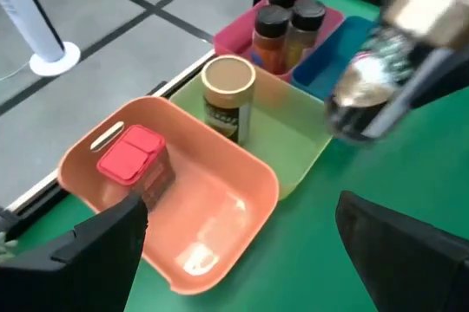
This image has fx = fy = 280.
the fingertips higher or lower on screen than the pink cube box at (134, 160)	lower
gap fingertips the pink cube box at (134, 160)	195 mm
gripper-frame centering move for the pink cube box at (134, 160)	92 mm to the left / 43 mm down
